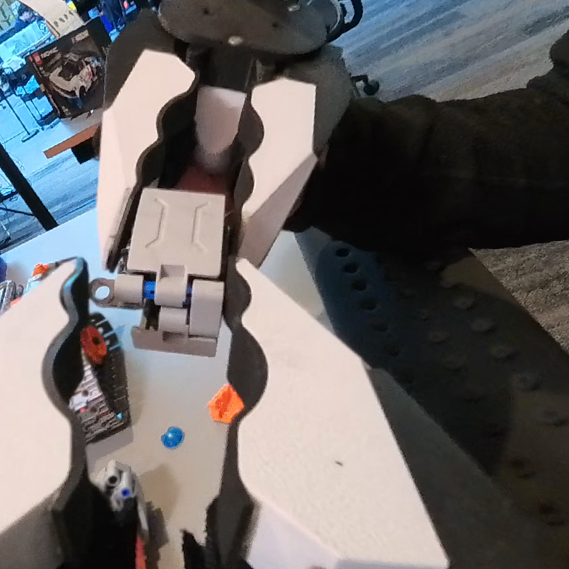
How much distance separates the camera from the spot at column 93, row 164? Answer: Approximately 3486 millimetres.
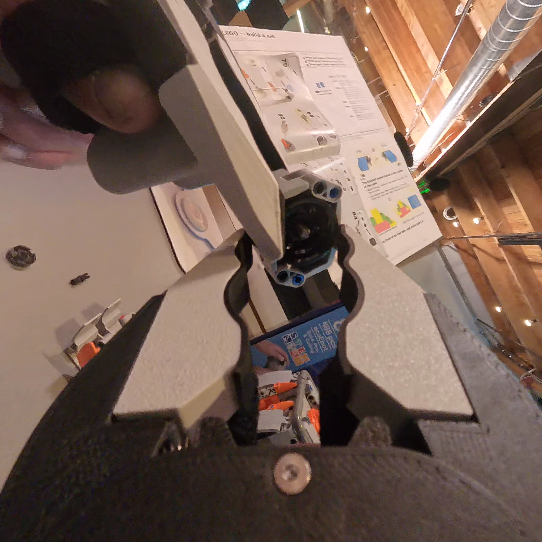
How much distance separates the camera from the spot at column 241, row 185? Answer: Approximately 101 millimetres.
